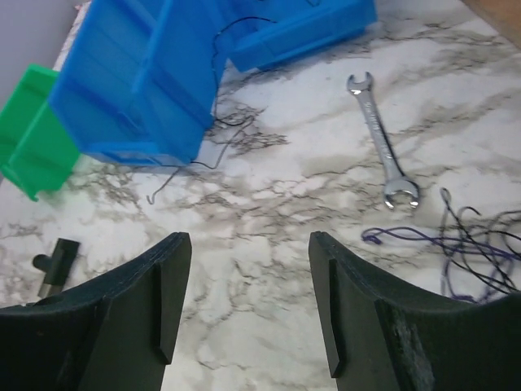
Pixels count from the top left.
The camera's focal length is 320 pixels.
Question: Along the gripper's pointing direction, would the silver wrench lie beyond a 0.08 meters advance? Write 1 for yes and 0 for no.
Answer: 1

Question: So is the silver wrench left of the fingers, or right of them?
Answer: Pretty sure it's right.

